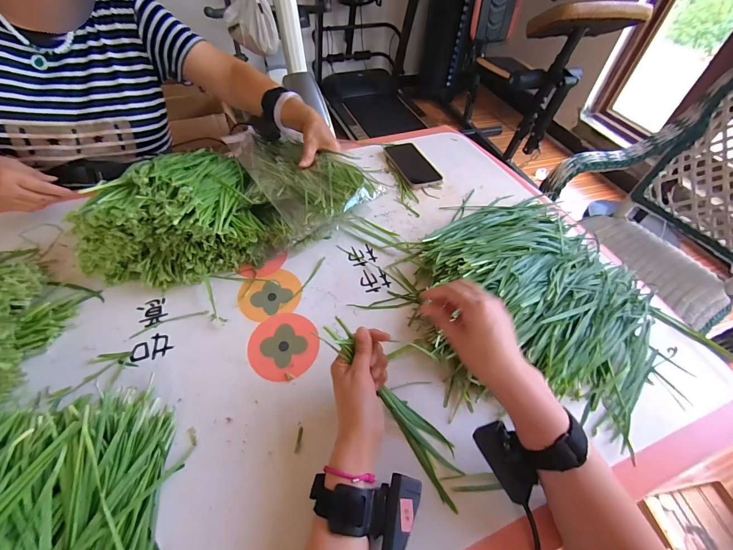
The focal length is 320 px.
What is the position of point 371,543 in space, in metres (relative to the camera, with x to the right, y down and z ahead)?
(0.004, 0.242, 0.289)

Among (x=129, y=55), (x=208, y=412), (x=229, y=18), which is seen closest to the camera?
(x=208, y=412)

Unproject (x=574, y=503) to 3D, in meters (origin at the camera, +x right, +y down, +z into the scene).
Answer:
(0.185, 0.204, 0.286)

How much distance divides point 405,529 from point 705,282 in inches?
48.80

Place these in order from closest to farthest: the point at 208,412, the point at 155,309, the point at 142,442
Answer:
the point at 142,442 < the point at 208,412 < the point at 155,309

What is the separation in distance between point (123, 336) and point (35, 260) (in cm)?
26.0

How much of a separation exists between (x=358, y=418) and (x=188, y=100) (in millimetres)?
2127

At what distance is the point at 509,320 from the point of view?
12.96 inches

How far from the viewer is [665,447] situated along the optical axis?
1.356 feet

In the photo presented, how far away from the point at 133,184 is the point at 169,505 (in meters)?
0.42

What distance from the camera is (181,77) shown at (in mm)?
699

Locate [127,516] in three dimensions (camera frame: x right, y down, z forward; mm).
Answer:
(-227, 229, 305)

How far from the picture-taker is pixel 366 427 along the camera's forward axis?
12.48 inches

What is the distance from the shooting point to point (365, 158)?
29.66 inches

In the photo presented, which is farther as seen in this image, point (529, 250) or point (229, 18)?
point (229, 18)

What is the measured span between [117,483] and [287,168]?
490mm

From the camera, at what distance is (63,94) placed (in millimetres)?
617

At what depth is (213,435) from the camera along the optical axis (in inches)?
14.41

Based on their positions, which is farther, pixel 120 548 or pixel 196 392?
pixel 196 392

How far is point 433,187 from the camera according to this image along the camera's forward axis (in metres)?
0.69

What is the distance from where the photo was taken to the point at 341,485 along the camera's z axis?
286 millimetres

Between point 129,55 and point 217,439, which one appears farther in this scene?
point 129,55

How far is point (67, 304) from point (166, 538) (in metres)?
0.36
